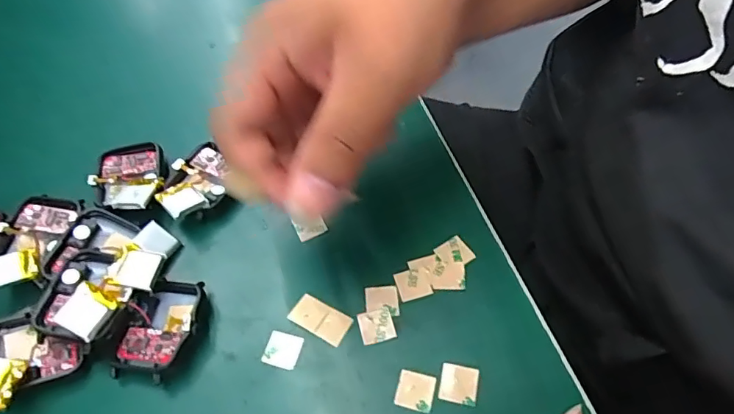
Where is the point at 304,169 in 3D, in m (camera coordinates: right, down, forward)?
(-0.023, -0.014, 0.185)

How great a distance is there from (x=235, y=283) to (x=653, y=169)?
0.685 ft

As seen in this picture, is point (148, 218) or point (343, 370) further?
point (148, 218)

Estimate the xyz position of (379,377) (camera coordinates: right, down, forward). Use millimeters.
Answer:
(5, 74, 216)

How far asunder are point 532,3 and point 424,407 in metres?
0.214

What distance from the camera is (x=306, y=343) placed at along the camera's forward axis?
228 millimetres

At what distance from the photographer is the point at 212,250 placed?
0.261 metres

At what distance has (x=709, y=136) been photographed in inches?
8.53

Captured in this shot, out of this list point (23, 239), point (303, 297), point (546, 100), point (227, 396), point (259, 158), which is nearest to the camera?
point (259, 158)

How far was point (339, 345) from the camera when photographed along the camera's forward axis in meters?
0.226

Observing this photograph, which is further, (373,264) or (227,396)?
(373,264)

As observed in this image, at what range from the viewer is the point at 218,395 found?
21.7 centimetres

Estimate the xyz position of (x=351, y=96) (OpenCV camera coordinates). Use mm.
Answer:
(-5, -40, 180)

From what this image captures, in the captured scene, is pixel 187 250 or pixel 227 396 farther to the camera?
pixel 187 250

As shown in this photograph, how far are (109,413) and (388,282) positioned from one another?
13.6 centimetres

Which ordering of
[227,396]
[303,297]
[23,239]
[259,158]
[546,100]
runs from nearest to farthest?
1. [259,158]
2. [227,396]
3. [303,297]
4. [23,239]
5. [546,100]

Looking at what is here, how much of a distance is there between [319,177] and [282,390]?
99 mm

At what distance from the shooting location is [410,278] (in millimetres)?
243

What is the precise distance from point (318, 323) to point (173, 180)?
11.9cm

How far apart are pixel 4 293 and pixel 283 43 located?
0.597 ft

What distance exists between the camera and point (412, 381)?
21.4 centimetres

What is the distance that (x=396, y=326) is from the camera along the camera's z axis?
0.751ft

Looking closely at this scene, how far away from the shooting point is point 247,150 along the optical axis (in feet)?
0.629
